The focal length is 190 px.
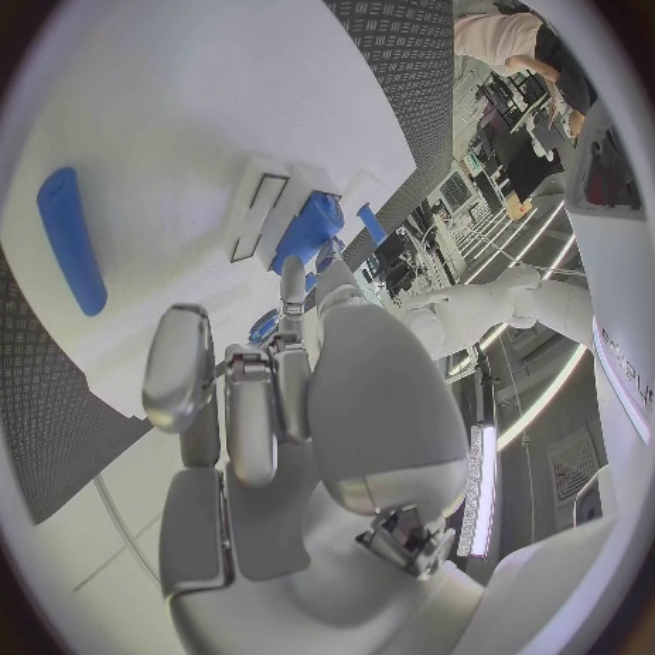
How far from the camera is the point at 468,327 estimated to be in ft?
1.049

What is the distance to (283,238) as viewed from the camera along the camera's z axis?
11.7 centimetres

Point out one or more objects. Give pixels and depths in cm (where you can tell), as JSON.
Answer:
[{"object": "blue bar", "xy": [70, 238]}, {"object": "blue block", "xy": [311, 227], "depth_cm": 11.0}]

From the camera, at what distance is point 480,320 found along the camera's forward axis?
31.3 cm

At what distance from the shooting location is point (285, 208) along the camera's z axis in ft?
0.336

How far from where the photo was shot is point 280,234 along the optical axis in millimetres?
115

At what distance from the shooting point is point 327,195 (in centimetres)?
11.0

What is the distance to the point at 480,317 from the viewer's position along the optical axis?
12.31 inches
